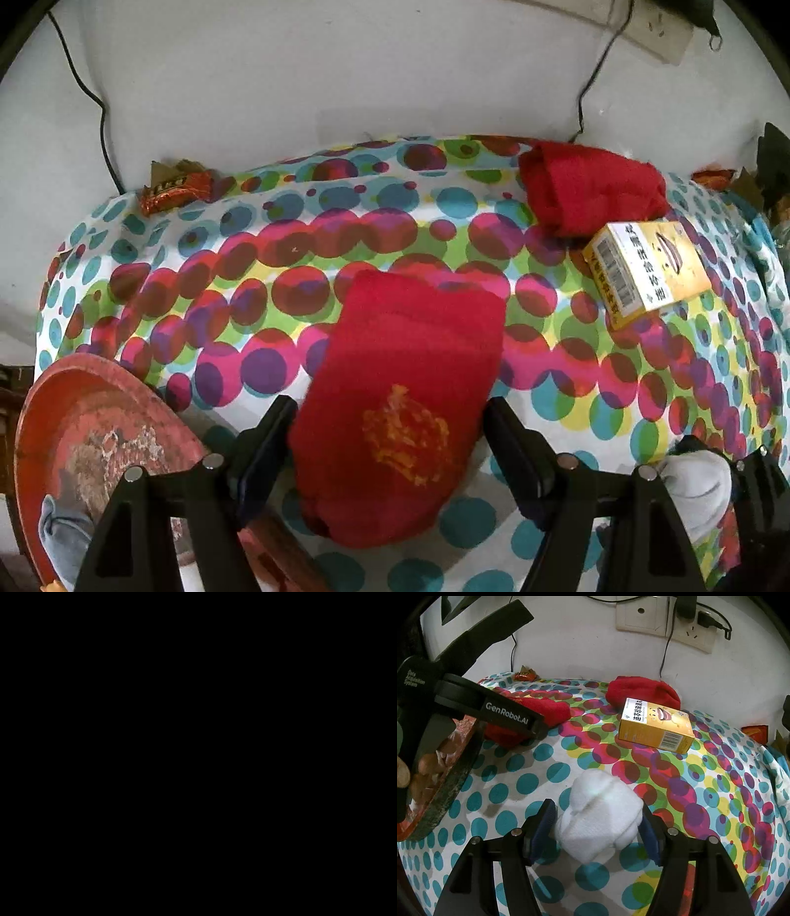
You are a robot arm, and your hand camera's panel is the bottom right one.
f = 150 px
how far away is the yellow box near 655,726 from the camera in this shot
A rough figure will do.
142 mm
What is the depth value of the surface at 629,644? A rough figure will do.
197 mm
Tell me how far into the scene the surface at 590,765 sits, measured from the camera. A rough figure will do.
149 mm
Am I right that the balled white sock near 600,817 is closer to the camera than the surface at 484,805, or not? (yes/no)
Yes
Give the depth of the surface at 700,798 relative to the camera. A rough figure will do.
122 mm
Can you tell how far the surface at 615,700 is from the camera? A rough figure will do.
185 mm
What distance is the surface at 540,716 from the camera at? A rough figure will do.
107 mm
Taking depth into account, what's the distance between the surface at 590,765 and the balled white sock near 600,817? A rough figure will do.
75 mm
